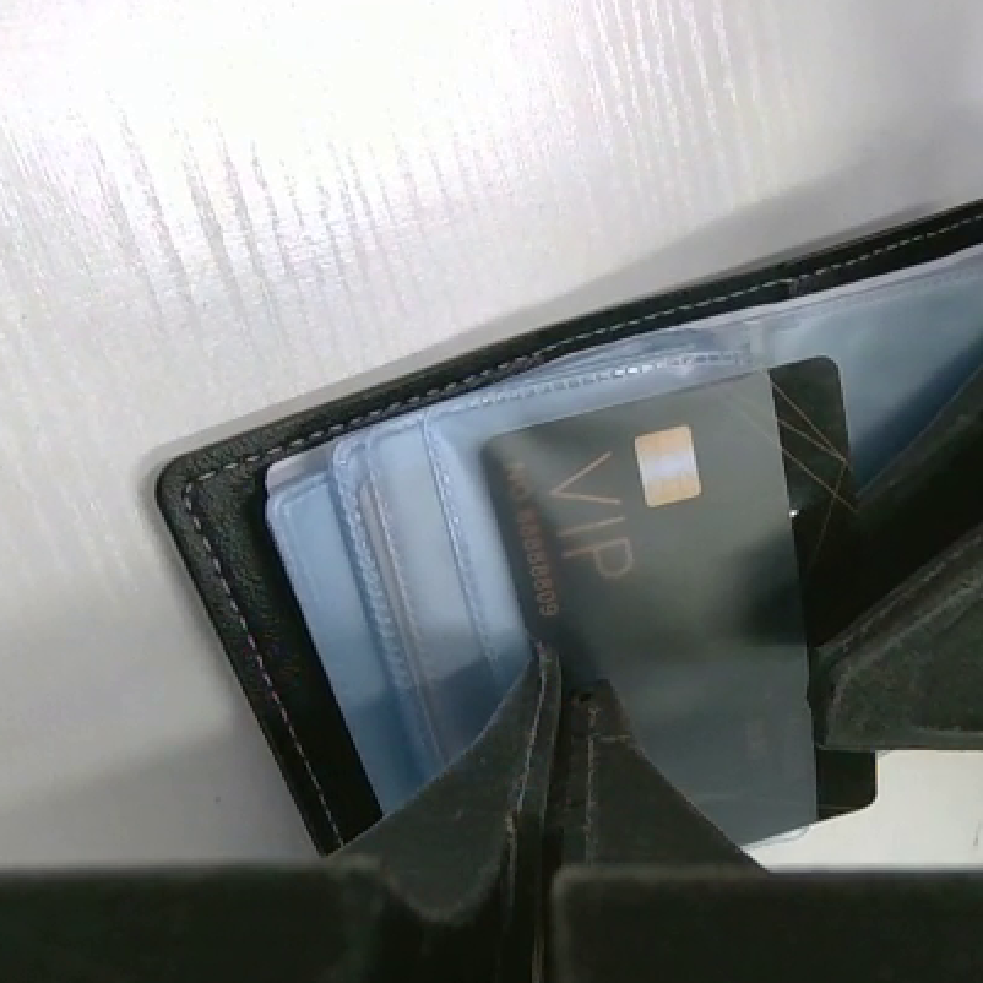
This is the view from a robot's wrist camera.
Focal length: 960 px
Input: From the camera's view, would pushing the black card near (667, 594) on its left side make it slide toward the bluish pockets? Answer in JSON.
Output: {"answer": "no"}
Input: If a vertical line is drawn on the image halfway between the black card near (667, 594) and the bluish pockets, is the bluish pockets to its right or left? Answer in JSON.
Output: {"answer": "left"}
